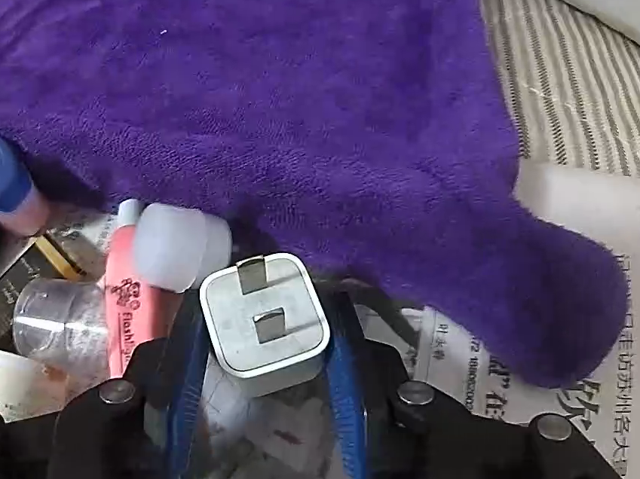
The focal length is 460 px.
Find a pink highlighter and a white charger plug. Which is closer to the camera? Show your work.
Pink highlighter: pixel (133, 304), depth ≈ 12.2 cm
White charger plug: pixel (267, 324), depth ≈ 9.9 cm
Depths: 9.9 < 12.2
Closer: white charger plug
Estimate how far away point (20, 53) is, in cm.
21.2
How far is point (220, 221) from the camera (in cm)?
12.8
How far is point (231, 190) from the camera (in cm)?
12.0
